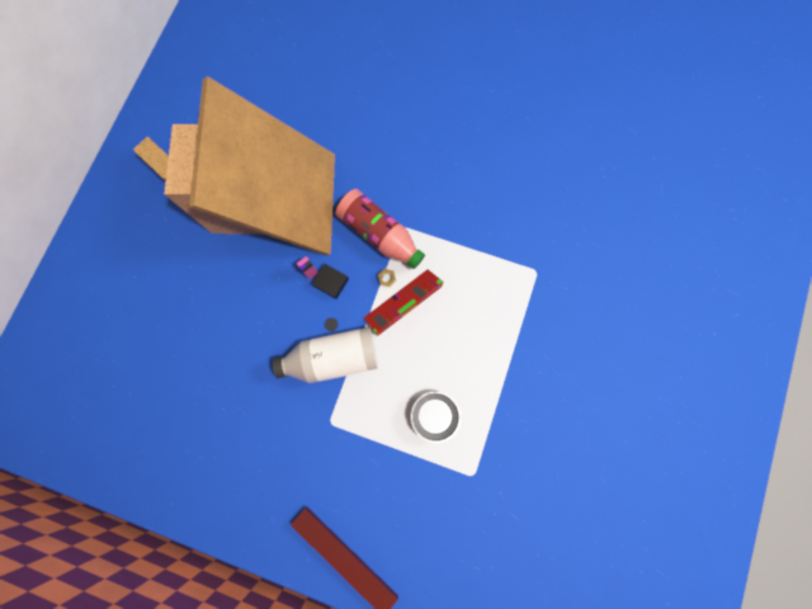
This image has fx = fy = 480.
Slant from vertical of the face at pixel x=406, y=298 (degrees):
48 deg
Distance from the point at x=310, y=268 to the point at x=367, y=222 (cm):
11.1 cm
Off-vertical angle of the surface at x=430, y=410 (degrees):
89 deg
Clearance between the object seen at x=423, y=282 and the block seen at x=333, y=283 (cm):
5.1 cm
